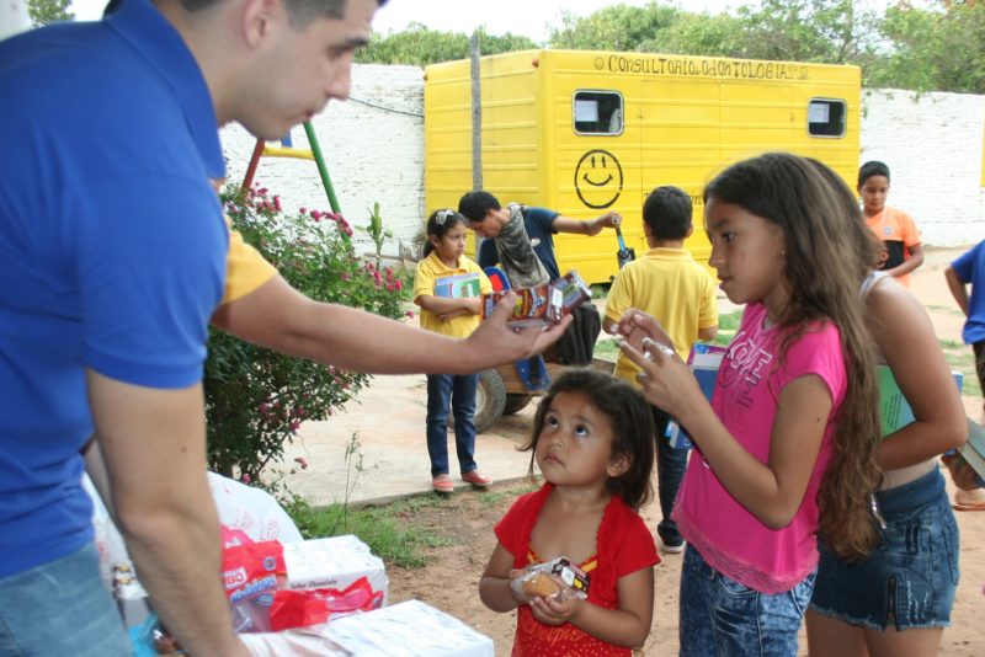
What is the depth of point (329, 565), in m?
2.521
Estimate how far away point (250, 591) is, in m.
2.256
